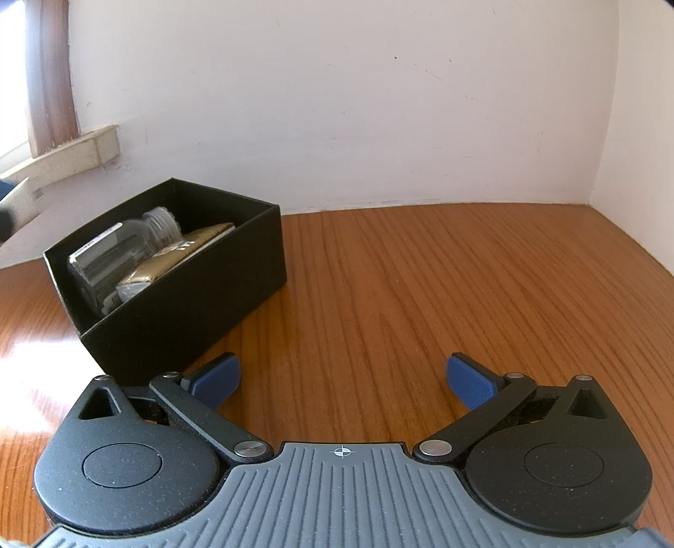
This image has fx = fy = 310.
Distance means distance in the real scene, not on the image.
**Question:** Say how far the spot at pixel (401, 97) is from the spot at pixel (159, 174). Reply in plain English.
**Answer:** Around 19.9 centimetres.

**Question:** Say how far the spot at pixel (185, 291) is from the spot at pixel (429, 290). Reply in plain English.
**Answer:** Around 12.9 centimetres.

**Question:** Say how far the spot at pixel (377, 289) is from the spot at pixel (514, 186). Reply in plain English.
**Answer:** Around 20.8 centimetres.

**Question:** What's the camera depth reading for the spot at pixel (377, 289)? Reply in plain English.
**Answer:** Somewhere near 17.8 centimetres.

